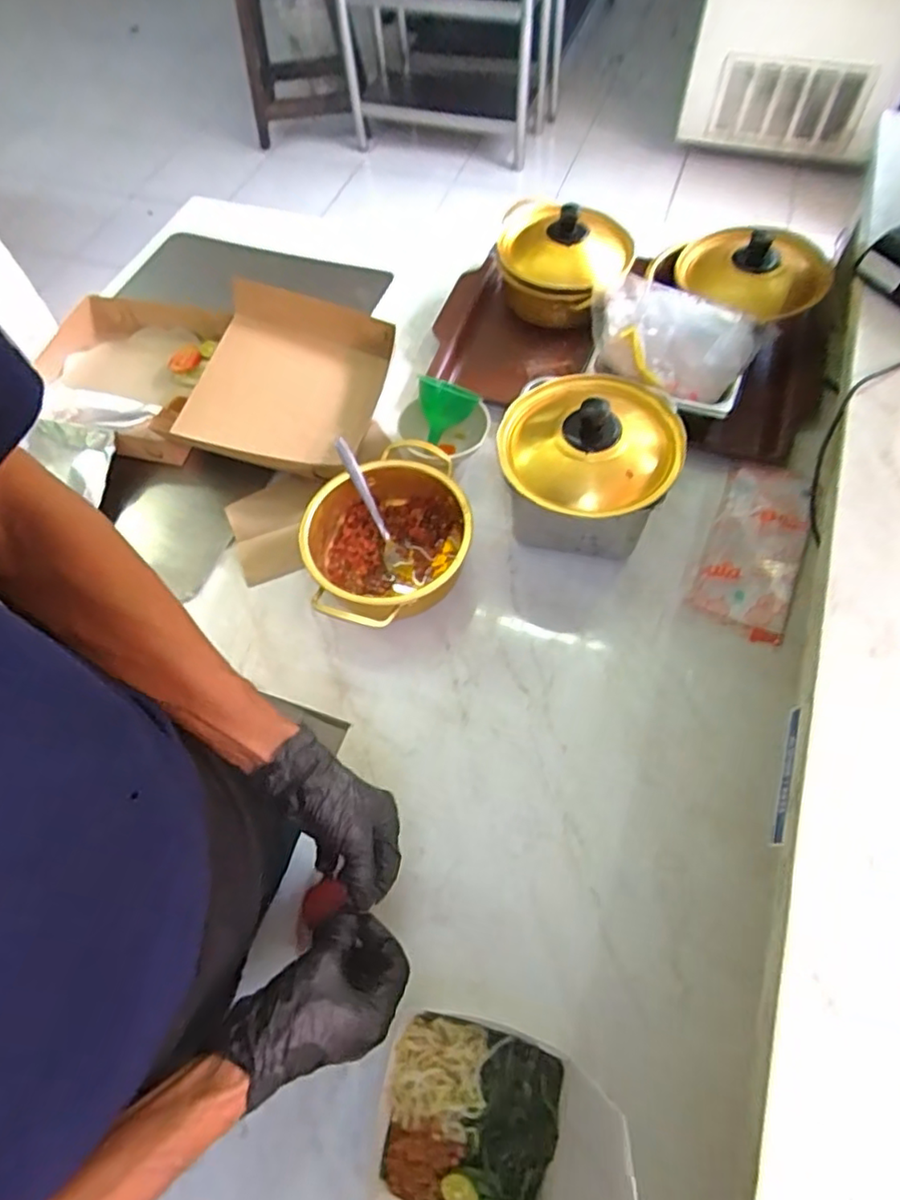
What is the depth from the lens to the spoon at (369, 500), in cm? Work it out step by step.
Opposite edges: (342, 437), (398, 569)
Real size parallel to the image plane ~ 15.8 cm
Size in pixels = sqrt((398 - 342)**2 + (569 - 437)**2) = 143 px
Focal length ~ 630 px
Depth = focal length * real size / size in pixels = 630 * 15.8 / 143 = 69.6 cm
